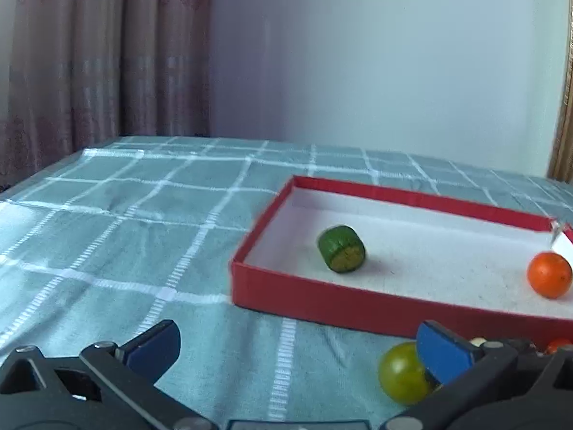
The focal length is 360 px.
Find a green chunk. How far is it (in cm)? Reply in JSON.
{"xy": [342, 251], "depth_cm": 26.7}
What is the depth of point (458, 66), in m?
0.983
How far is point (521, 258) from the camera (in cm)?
32.3
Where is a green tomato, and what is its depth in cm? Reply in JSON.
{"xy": [404, 382], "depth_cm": 16.1}
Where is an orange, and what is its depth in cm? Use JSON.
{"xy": [550, 272], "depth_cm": 25.4}
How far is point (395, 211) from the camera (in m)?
0.373
